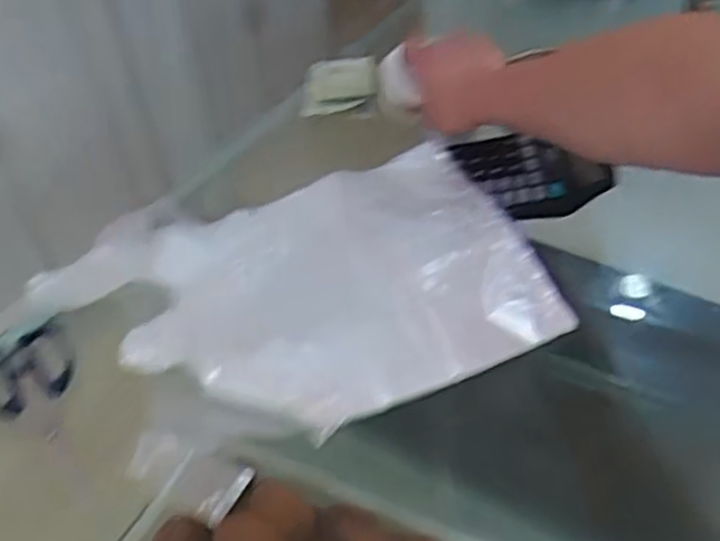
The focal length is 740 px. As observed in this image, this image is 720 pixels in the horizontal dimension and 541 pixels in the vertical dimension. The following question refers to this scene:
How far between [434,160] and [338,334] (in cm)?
22.4

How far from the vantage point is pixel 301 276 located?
0.61 m

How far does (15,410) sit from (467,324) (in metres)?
0.34

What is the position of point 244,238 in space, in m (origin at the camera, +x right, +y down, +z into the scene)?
(-0.102, -0.028, 0.650)

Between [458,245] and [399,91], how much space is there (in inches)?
9.72

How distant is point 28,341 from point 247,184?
0.28 meters

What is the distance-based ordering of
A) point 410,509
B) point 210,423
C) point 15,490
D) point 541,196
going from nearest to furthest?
point 210,423 → point 541,196 → point 410,509 → point 15,490

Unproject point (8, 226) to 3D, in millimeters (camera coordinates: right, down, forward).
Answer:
(-927, -116, 1951)

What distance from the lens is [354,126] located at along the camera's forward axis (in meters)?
0.79

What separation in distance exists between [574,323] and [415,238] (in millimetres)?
144

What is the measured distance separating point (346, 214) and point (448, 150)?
12.8 centimetres

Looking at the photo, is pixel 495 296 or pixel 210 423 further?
pixel 495 296

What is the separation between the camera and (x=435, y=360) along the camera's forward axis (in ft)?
1.79

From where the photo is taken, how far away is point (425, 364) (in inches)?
21.35

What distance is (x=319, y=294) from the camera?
58.4 centimetres

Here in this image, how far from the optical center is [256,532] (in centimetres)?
70.3

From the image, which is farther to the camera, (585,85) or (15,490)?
(15,490)

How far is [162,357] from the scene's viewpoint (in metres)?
0.56

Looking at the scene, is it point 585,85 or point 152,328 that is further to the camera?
point 152,328

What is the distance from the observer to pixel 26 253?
2.01m

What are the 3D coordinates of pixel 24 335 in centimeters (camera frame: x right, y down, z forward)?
(-27.0, 5.3, 59.5)

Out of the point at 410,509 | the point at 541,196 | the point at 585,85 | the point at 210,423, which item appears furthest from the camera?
the point at 410,509

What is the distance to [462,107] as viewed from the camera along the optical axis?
63.9cm
